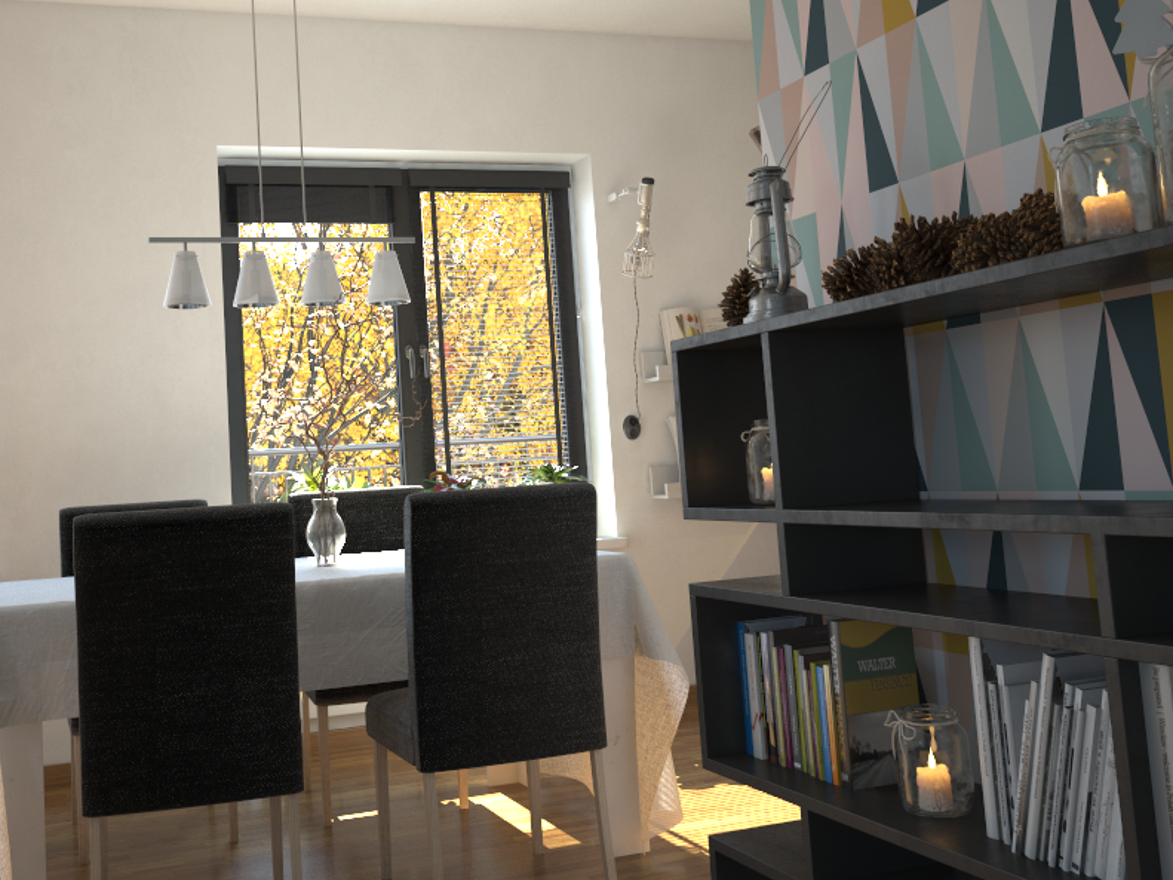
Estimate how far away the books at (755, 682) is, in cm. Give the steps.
Endpoints: (787, 616), (757, 758)
Physical size ≈ 23.8 cm
Apparent size = √((787 − 757)² + (758 − 616)²) = 145 px
Focal length ≈ 1310 px
Distance from the camera = focal length × physical size ÷ apparent size = 1310 × 23.8 ÷ 145 = 215.0 cm
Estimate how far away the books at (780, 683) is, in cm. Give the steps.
Endpoints: (807, 624), (777, 762)
Physical size ≈ 22.3 cm
Apparent size = √((807 − 777)² + (762 − 624)²) = 141 px
Distance from the camera = focal length × physical size ÷ apparent size = 1310 × 22.3 ÷ 141 = 207.2 cm
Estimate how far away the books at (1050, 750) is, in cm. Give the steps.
Endpoints: (1073, 653), (1034, 859)
Physical size ≈ 24.2 cm
Apparent size = √((1073 − 1034)² + (859 − 653)²) = 210 px
Distance from the camera = focal length × physical size ÷ apparent size = 1310 × 24.2 ÷ 210 = 151.0 cm
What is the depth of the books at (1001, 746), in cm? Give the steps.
Endpoints: (1000, 645), (1013, 839)
Physical size ≈ 24.2 cm
Apparent size = √((1013 − 1000)² + (839 − 645)²) = 194 px
Distance from the camera = focal length × physical size ÷ apparent size = 1310 × 24.2 ÷ 194 = 163.4 cm
